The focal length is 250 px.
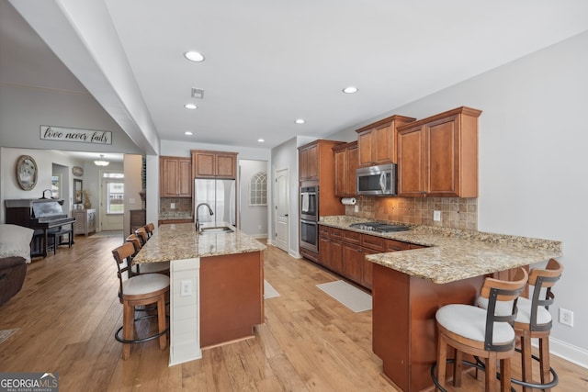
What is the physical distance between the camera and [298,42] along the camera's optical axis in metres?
2.13

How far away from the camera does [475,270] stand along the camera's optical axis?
5.41 ft

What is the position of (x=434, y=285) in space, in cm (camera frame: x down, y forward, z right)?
(63, 176, 98)

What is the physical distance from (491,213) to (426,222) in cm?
77

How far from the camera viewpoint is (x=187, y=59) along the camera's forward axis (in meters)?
2.37

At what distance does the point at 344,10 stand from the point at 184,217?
5262 millimetres

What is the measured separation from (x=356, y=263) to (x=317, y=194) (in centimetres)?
153

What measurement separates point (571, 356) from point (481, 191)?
1.54 metres

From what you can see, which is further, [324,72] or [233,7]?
[324,72]

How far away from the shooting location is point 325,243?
4.47m

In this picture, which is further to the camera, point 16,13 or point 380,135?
point 380,135

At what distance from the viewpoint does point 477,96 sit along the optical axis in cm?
274

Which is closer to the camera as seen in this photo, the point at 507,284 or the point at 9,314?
the point at 507,284

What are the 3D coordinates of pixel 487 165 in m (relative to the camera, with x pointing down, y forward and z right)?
(-0.32, 2.66, 2.05)

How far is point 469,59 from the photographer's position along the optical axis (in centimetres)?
240

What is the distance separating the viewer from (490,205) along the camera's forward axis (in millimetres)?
2641

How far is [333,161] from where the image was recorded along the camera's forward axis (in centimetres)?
479

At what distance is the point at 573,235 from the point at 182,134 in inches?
229

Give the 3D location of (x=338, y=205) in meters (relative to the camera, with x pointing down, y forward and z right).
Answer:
(0.18, 4.86, 0.86)

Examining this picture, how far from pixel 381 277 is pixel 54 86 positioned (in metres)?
5.43

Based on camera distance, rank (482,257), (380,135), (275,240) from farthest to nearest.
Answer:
(275,240), (380,135), (482,257)

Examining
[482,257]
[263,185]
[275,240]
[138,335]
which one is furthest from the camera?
[263,185]

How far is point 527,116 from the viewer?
7.70 ft
